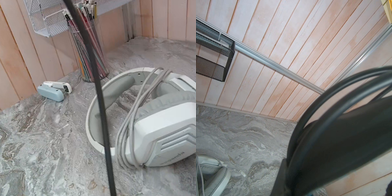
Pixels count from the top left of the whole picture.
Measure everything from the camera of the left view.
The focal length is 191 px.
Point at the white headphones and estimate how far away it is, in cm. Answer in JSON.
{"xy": [177, 127], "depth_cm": 20.8}
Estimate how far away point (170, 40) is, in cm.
63.5
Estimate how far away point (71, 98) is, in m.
0.509
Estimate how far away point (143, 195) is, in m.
0.254
